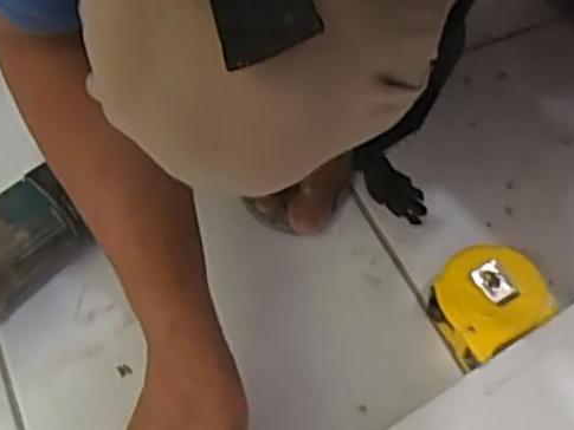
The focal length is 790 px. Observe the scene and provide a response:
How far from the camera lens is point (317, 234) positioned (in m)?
0.631

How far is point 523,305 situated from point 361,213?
0.490 feet

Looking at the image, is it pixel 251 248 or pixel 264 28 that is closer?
pixel 264 28

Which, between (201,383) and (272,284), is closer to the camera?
(201,383)

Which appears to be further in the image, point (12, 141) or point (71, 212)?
point (12, 141)

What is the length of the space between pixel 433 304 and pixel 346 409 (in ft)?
0.319

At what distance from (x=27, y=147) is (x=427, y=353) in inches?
14.88

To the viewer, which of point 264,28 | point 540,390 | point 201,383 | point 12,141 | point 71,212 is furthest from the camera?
point 12,141

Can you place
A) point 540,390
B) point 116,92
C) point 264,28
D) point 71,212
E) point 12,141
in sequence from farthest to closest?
1. point 12,141
2. point 71,212
3. point 540,390
4. point 116,92
5. point 264,28

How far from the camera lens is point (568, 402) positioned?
511 mm

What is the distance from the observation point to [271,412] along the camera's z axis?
0.553 meters

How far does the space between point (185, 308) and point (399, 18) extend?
218 millimetres

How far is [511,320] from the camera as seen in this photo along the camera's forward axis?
1.780ft

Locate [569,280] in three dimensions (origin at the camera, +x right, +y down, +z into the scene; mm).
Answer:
(213, 49, 601)

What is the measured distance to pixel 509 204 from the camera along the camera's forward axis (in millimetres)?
637

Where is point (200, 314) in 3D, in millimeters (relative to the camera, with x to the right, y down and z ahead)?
(-51, 59, 470)

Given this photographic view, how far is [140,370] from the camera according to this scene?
0.563 metres

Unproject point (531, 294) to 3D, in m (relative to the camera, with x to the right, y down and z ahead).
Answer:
(0.170, 0.056, 0.554)

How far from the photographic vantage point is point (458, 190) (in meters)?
0.646

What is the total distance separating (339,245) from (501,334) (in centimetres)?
14.6

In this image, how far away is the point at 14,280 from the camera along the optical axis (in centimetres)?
55.3

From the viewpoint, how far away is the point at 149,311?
0.461 m

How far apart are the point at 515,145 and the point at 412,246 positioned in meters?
0.139
